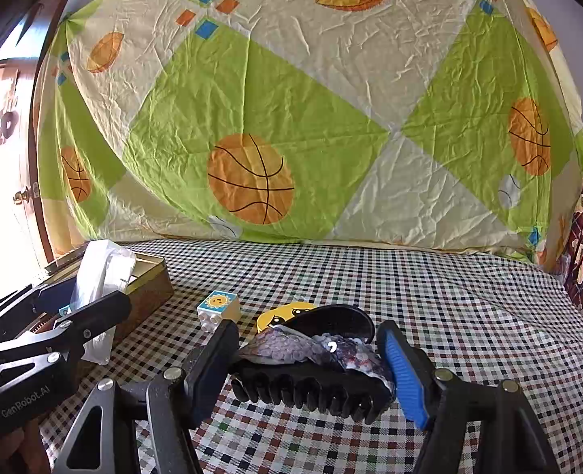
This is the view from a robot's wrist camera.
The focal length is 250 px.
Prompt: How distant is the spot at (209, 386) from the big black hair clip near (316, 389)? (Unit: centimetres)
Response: Estimated: 4 centimetres.

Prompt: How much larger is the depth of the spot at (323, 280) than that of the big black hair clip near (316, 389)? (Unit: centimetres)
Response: By about 26 centimetres.

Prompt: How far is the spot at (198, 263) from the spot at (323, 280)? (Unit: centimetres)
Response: 22 centimetres or so.

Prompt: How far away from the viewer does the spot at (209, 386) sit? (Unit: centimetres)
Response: That's 7 centimetres.

